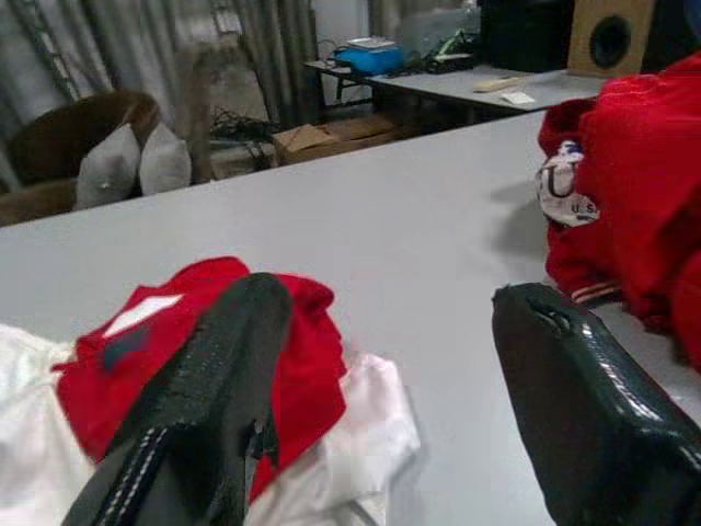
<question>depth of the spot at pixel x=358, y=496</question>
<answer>About 215 mm from the camera.</answer>
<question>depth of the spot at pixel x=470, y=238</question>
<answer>About 414 mm from the camera.</answer>
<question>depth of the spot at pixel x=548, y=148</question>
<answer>About 426 mm from the camera.</answer>
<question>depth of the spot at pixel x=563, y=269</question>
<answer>About 347 mm from the camera.</answer>
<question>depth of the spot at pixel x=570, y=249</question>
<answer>About 353 mm from the camera.</answer>
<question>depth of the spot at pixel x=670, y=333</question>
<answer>About 281 mm from the camera.</answer>
